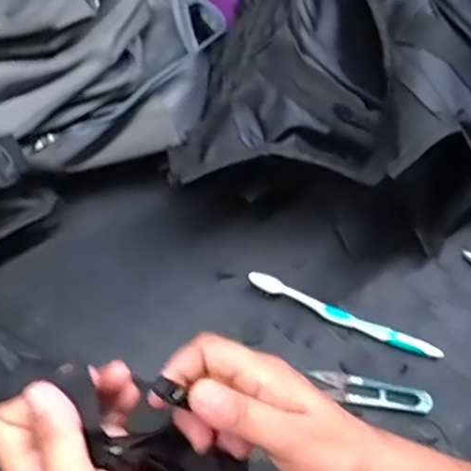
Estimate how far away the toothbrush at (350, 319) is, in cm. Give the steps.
Edges: (248, 276), (439, 357)
Real span across the line of sight ~ 18.5 cm
Span in the image = sqrt((439 - 248)**2 + (357 - 276)**2) = 207 px
Focal length ~ 610 px
Distance from the camera = focal length * real span / span in the image = 610 * 18.5 / 207 = 54.5 cm
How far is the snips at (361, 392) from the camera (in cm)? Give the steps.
Edges: (307, 376), (431, 398)
Real span across the line of sight ~ 10.5 cm
Span in the image = sqrt((431 - 307)**2 + (398 - 376)**2) = 126 px
Distance from the camera = focal length * real span / span in the image = 610 * 10.5 / 126 = 50.8 cm
